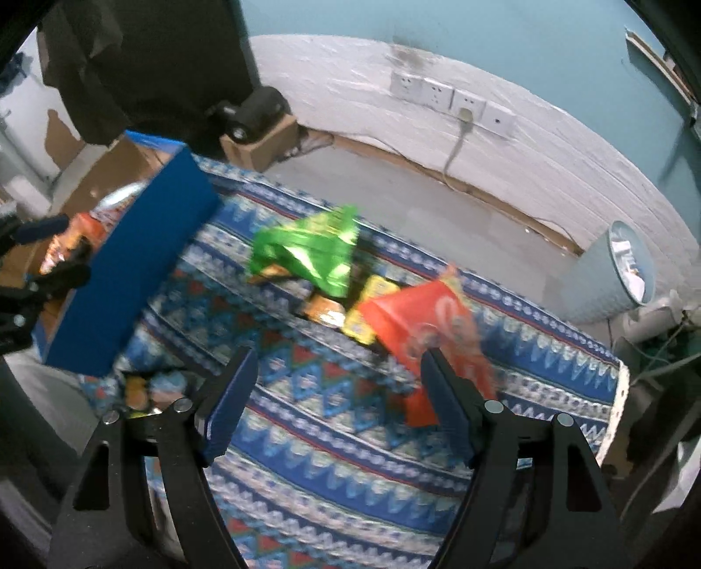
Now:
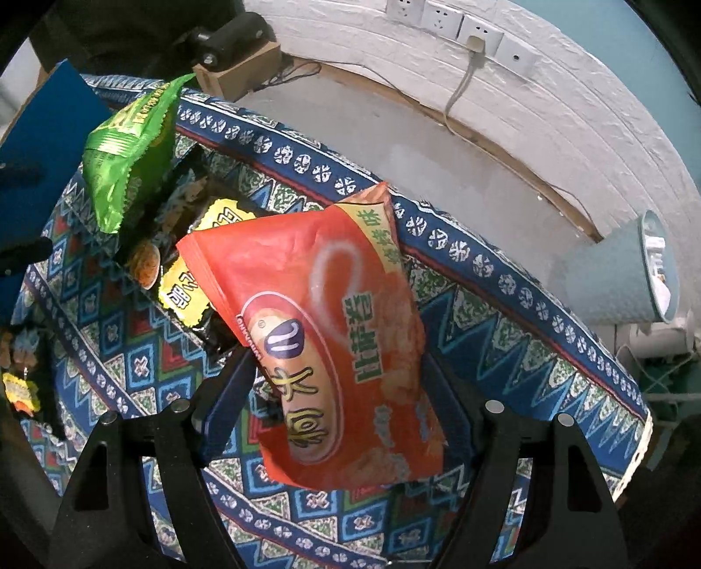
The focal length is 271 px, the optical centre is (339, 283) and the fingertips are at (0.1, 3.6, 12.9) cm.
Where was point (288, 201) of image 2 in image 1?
[398, 273]
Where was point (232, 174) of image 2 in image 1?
[362, 258]
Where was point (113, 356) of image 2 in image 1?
[277, 380]
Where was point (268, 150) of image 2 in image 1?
[382, 244]
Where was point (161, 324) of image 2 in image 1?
[322, 351]
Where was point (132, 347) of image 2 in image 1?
[295, 370]
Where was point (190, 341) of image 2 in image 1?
[347, 357]
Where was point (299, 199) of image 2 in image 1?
[403, 272]
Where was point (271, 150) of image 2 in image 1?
[384, 245]
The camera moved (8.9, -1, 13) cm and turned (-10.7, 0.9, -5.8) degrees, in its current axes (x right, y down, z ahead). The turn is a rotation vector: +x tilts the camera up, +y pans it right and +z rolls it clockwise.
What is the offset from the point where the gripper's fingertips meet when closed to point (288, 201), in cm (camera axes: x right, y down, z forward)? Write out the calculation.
Same point in image 1: (398, 273)
Lens distortion: small
Corrected for the turn = (398, 273) rotated by (10.7, -0.9, 5.8) degrees = (398, 228)
Disparity in x = 398 - 288 = 110 px
Pixels from centre = 398 - 339 = 59 px
Depth = (focal length * move right - pixels from centre * move ahead) / disparity = (271 * 8.9 - 59 * 13) / 110 = (2411.9 - 767) / 110 = 1644.9 / 110 = 15.0 cm
Right of the camera: about -3.0 cm
Down from the camera: about -4.7 cm
From the fingertips = (right, down, depth) - fingertips = (-3.0, -4.7, 15.0) - (0.1, 3.6, 12.9) = (-3.1, -8.3, 2.1) cm
Between the fingers? no
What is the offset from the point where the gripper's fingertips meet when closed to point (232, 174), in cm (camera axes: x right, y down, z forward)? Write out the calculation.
Same point in image 1: (362, 258)
Lens distortion: too large to triangulate
Depth by eye: about 14.5 cm
Right of the camera: about -6.4 cm
Down from the camera: about -6.6 cm
From the fingertips = (right, down, depth) - fingertips = (-6.4, -6.6, 14.5) - (0.1, 3.6, 12.9) = (-6.5, -10.2, 1.6) cm
Between the fingers? no
